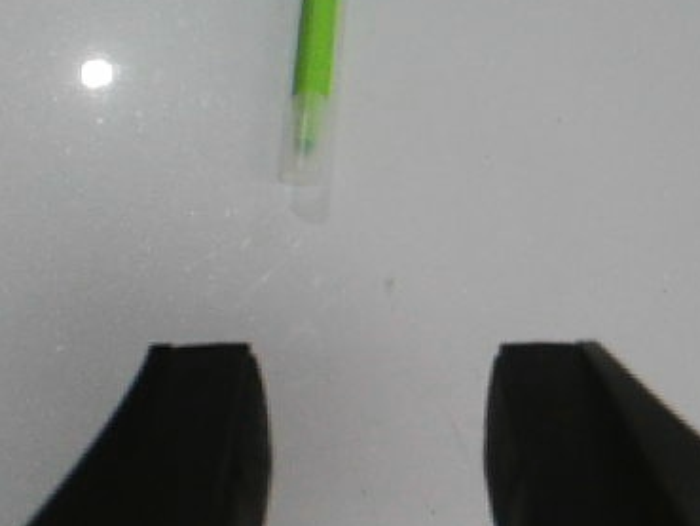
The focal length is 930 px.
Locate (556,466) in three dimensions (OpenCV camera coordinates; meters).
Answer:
(0.020, 0.019, 0.093)

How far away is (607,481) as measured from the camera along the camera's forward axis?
91mm

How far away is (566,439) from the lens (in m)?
0.097

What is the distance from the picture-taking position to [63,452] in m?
0.332

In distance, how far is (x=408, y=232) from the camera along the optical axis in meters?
0.369

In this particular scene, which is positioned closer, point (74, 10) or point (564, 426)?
point (564, 426)

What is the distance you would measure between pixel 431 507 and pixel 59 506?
263 millimetres

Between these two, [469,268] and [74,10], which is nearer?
[469,268]

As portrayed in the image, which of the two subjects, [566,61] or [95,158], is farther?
[566,61]

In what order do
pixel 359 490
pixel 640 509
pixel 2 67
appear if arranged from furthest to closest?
pixel 2 67 > pixel 359 490 > pixel 640 509

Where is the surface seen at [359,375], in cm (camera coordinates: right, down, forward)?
(0.3, 4.1, 34.9)

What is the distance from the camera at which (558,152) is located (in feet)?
1.269

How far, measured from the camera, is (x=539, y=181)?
0.381 m

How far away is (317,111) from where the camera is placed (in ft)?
1.252

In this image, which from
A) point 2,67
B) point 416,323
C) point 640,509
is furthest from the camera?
point 2,67

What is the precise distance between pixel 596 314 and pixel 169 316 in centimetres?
16.2

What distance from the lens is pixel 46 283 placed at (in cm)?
35.1

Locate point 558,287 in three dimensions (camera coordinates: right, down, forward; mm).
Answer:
(81, 9, 366)

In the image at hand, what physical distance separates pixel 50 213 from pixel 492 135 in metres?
0.180

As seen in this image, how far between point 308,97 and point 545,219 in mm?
108

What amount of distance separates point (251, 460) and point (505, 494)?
0.027 meters

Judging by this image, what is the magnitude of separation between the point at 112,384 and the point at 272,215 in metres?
0.086

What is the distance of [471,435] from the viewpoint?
34.5cm
